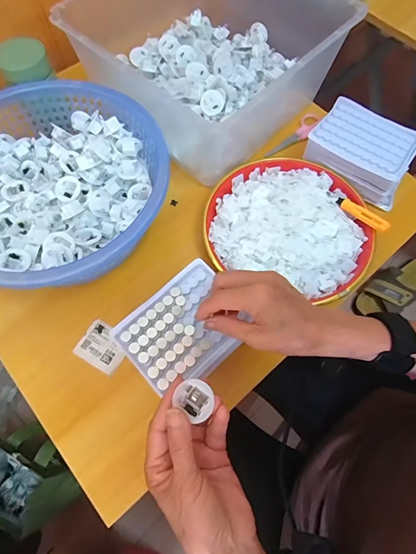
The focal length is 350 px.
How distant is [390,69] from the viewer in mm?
1017

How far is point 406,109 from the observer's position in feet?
3.824

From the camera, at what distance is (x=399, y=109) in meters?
1.174

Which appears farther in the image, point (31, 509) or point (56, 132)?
point (31, 509)

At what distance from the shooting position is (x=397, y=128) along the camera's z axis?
484 mm

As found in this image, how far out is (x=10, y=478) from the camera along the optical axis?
2.161 feet

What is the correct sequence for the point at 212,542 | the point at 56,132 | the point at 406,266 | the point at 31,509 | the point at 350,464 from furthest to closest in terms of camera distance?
the point at 406,266 > the point at 31,509 > the point at 56,132 > the point at 350,464 > the point at 212,542

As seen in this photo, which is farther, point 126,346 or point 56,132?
point 56,132

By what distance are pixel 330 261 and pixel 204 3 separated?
19.01 inches

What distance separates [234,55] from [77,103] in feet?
0.875

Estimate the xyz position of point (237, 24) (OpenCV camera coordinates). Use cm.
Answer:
(5.0, -42.2, 58.7)

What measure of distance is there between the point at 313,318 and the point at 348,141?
0.964ft

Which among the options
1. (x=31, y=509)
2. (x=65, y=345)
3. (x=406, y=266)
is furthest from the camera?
(x=406, y=266)

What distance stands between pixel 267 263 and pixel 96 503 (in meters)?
0.320

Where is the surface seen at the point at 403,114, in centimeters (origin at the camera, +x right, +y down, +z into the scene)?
(66.6, -55.4, 119.6)

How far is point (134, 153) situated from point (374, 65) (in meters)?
0.947

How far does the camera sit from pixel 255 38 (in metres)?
0.561

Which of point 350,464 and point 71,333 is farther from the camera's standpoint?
point 71,333

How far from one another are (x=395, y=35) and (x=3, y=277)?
0.802m

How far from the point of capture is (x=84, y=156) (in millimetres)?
436

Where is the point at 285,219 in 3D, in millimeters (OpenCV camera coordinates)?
(100, -74, 450)

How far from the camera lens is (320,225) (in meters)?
0.447

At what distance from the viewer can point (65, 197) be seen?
0.426 meters
